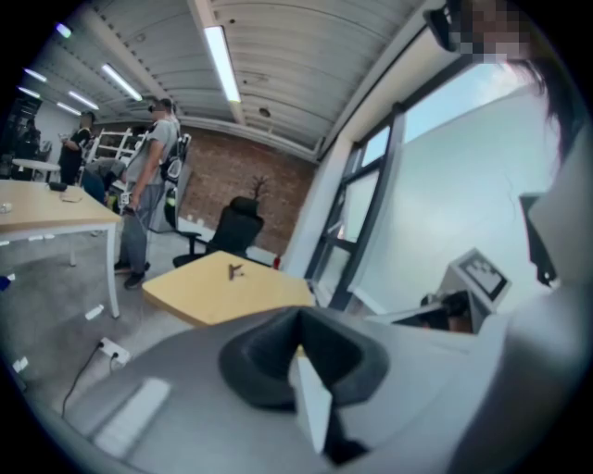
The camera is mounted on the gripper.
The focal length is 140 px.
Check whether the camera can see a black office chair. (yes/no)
yes
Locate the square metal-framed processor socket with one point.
I don't see any square metal-framed processor socket in this image.
